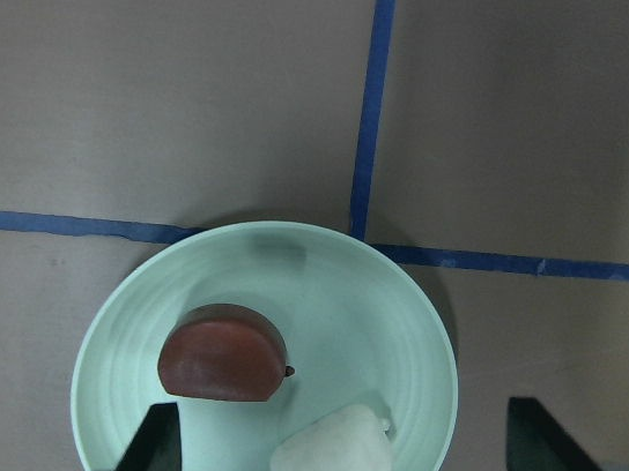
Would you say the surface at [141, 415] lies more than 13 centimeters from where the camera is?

yep

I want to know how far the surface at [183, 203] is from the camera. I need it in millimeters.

approximately 278 millimeters

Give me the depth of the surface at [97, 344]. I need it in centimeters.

approximately 26.9 centimeters

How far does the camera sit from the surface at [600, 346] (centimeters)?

approximately 31.9 centimeters

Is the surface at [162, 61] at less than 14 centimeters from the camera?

nope

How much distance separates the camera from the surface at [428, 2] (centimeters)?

approximately 27.0 centimeters

